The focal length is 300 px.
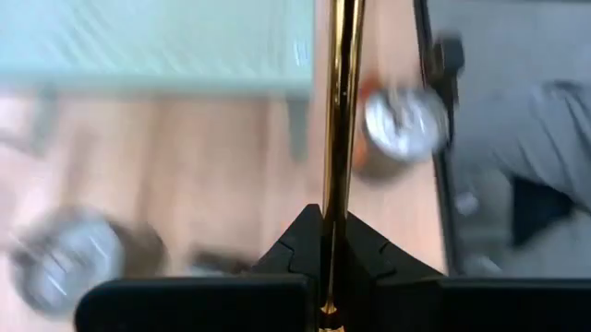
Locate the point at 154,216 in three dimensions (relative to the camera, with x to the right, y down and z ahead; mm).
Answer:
(-154, 51, 319)

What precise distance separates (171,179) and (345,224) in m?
0.292

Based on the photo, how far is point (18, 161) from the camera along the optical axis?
1.076ft

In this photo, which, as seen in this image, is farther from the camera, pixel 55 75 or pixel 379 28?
pixel 379 28

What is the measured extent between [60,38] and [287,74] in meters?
0.159

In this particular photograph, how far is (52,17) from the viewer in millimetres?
208

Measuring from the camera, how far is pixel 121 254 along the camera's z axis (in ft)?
0.775

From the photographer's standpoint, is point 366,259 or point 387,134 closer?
point 366,259

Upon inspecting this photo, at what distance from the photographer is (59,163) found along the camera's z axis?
330 mm

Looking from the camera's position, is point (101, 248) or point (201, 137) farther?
point (201, 137)

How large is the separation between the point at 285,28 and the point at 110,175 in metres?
0.255

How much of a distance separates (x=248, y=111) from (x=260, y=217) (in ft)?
0.422

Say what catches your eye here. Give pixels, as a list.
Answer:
- slender gold stem [343, 111]

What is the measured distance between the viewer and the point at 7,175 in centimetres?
32.3

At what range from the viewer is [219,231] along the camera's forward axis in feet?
1.044

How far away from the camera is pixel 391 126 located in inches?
10.71

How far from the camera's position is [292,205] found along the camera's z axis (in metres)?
0.330

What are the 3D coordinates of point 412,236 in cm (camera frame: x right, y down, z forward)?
(12.5, 7.5, 32.6)
